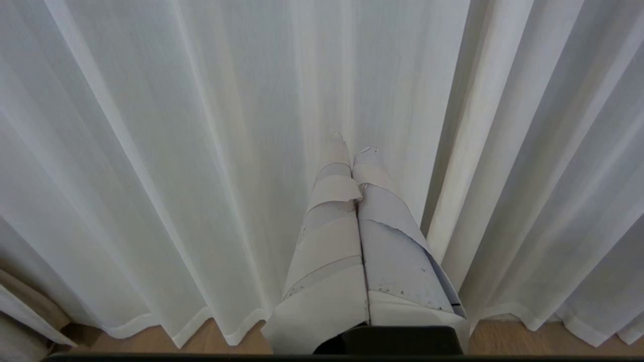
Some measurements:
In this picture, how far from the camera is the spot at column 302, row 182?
approximately 68.6 centimeters

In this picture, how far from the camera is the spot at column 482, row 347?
approximately 107.3 centimeters

